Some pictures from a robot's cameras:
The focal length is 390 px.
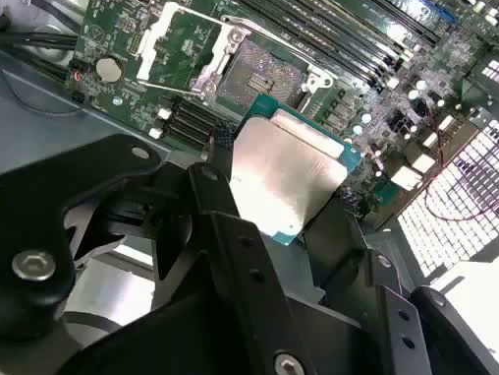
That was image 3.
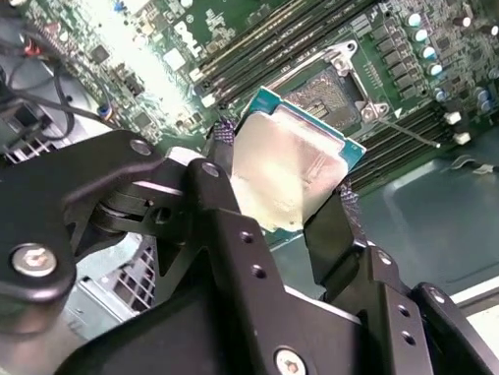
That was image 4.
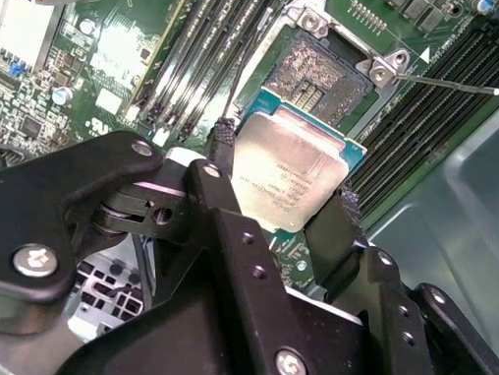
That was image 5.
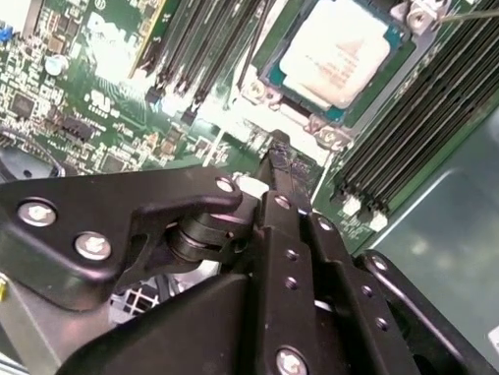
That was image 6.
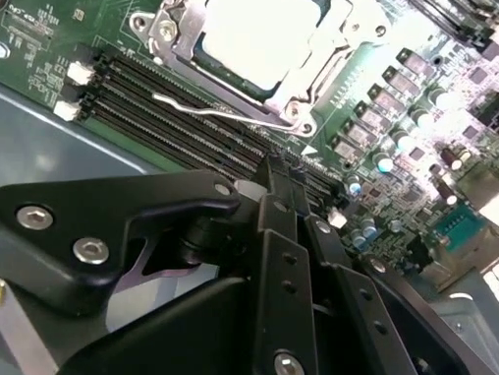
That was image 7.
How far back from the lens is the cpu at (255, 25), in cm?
about 17.2cm

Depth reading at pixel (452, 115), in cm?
about 19.8cm

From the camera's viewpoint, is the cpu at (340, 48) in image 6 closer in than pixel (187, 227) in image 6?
no

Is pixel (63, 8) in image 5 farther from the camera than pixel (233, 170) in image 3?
yes

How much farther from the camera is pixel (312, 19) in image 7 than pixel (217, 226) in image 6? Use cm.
6.2cm

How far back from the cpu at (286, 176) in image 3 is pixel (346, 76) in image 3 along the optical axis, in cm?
about 17.6cm

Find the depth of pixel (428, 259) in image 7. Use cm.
about 21.9cm

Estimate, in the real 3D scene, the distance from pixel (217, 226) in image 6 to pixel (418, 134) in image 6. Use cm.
about 15.3cm

